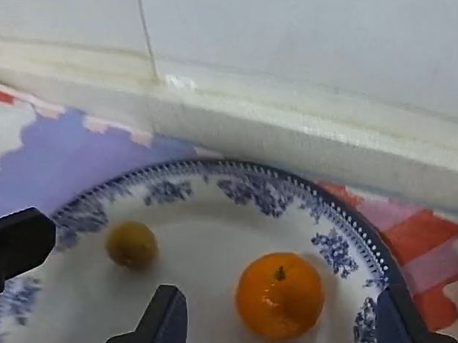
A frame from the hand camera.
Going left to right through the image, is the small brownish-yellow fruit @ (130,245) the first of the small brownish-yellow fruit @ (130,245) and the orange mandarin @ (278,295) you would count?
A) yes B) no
A) yes
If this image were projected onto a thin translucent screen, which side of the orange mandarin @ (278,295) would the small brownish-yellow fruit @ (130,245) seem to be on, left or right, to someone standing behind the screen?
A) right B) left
A) right
